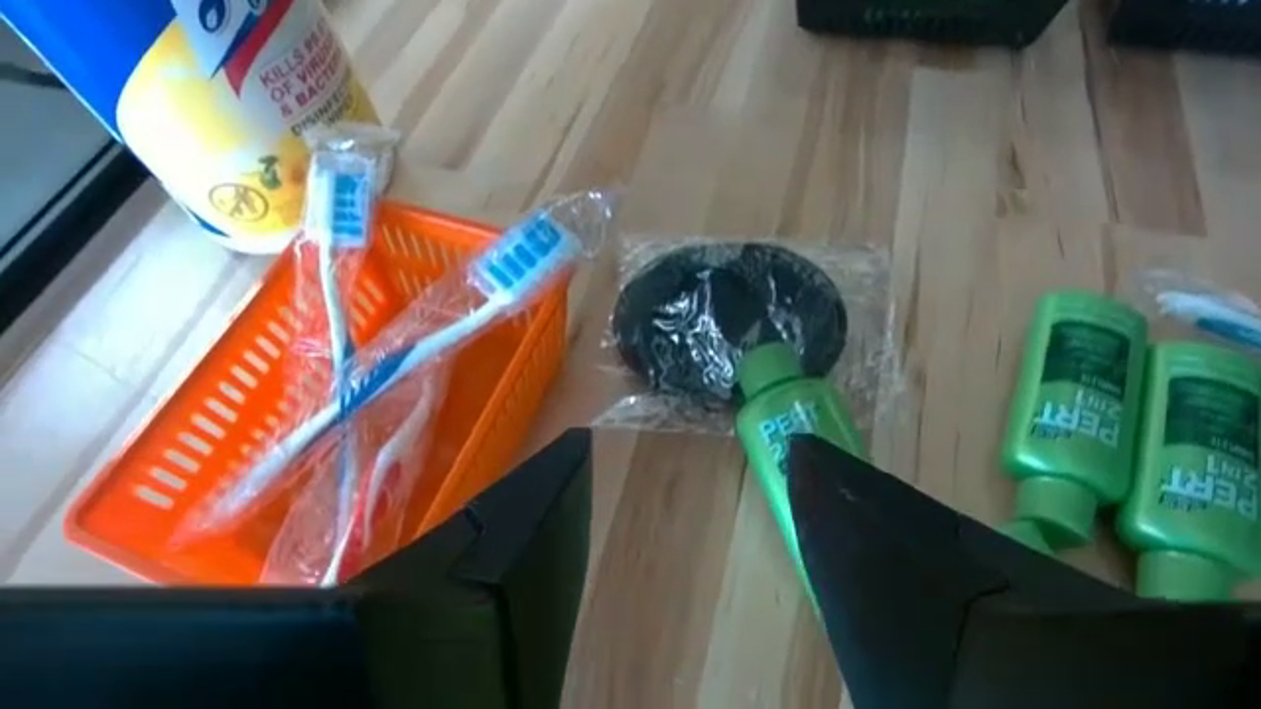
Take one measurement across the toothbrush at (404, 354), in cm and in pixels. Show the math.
True size ≈ 15.4 cm
Endpoints: (219, 502), (565, 228)
Apparent size = √((565 − 219)² + (502 − 228)²) = 441 px
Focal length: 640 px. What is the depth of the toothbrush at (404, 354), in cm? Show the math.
Depth = focal length × true size ÷ apparent size = 640 × 15.4 ÷ 441 = 22.3 cm
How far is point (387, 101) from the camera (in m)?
0.383
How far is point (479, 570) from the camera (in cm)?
6.1
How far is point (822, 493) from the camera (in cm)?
9.0
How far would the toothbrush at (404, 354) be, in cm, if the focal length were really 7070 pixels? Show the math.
Depth = focal length × true size ÷ apparent size = 7070 × 15.4 ÷ 441 = 246.9 cm
